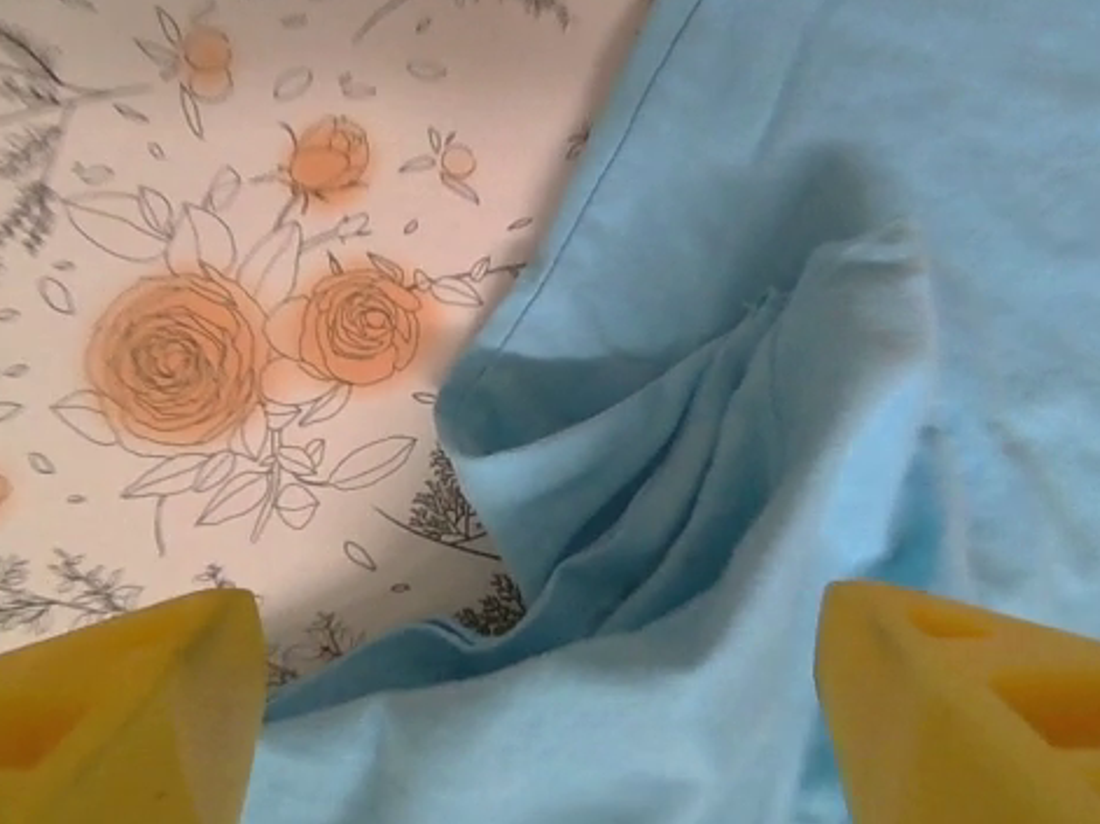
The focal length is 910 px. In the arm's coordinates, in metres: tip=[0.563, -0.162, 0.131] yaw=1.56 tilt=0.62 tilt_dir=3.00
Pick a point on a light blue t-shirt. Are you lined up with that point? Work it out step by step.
Light blue t-shirt: pixel (893, 292)
Going straight down, the gripper lands at: (494, 531)
Gap right in the picture: about 0.080 m
Gap up in the picture: about 0.048 m
Picture right, in the arm's axes = (cos(yaw), sin(yaw)) = (cos(1.56), sin(1.56)) = (0.011, 1.000)
Picture up, in the arm's axes = (-sin(yaw), cos(yaw)) = (-1.000, 0.011)
Move = gap right * picture right + gap up * picture up = 0.080 * (0.011, 1.000) + 0.048 * (-1.000, 0.011) = (-0.047, 0.081) m
New position = tip + move = (0.563, -0.162) + (-0.047, 0.081) = (0.516, -0.081) m
Distance to move = sqrt((-0.047)^2 + 0.081^2) = 0.094 m
Lined up (within 0.02 m)? 0.094 >= 0.02, so no
